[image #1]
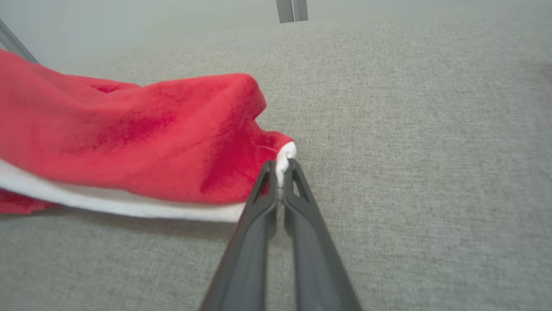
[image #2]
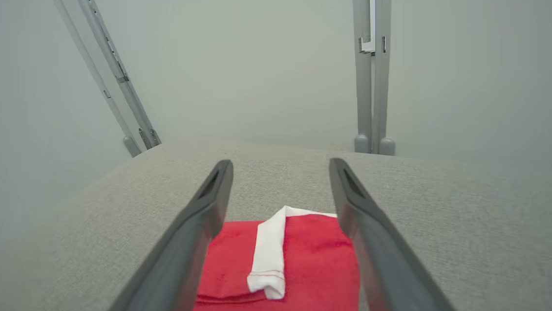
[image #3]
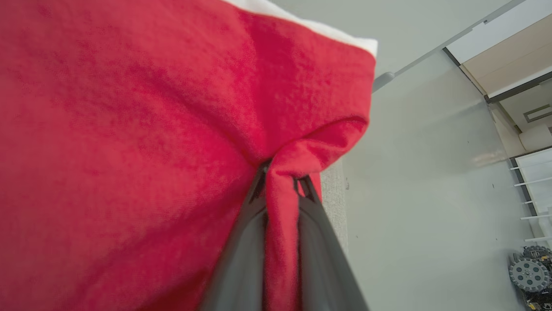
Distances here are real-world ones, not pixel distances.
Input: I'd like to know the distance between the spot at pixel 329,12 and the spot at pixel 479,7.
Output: 36.9cm
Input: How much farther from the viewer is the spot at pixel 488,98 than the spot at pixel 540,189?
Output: 68.2cm
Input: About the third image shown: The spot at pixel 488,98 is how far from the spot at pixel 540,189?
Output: 135.8cm
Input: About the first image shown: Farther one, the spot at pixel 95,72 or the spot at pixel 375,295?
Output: The spot at pixel 95,72
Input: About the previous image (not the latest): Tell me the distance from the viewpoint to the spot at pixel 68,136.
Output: 89.3cm
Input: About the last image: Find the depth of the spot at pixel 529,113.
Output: 335.6cm
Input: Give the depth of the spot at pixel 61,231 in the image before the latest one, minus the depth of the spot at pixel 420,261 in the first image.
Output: 27.1cm
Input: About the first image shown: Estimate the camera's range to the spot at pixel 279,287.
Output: 11.2cm
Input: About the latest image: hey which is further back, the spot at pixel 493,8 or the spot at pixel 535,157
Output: The spot at pixel 535,157
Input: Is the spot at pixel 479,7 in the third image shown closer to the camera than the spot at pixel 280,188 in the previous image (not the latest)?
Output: Nope
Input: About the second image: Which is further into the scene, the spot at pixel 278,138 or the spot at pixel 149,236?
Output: The spot at pixel 278,138
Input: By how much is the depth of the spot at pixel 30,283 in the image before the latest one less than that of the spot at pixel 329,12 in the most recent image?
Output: 30.3cm
